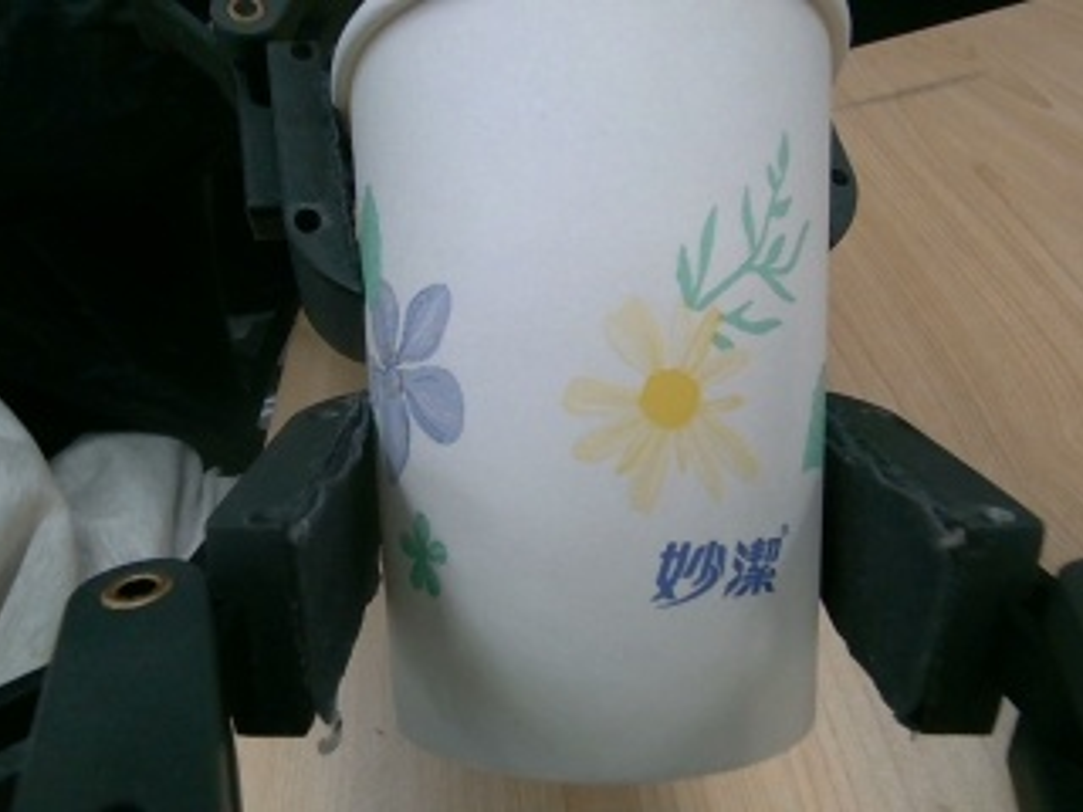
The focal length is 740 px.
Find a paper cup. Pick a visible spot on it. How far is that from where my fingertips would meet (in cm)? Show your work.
Where the fingertips would meet: pixel (584, 448), depth ~ 11.2 cm
Paper cup: pixel (590, 137), depth ~ 7.4 cm
Ahead = object depth - fingertip depth = 7.4 - 11.2 = -3.8 cm
Right of the fingertips ~ -0.2 cm
Down from the fingertips ~ -3.4 cm
Straight-line distance = sqrt(ahead**2 + right**2 + down**2) = sqrt((-3.8)**2 + (-0.2)**2 + (-3.4)**2) = 5.1 cm
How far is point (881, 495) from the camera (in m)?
0.077
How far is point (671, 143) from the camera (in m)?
0.074
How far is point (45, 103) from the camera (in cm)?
26.1
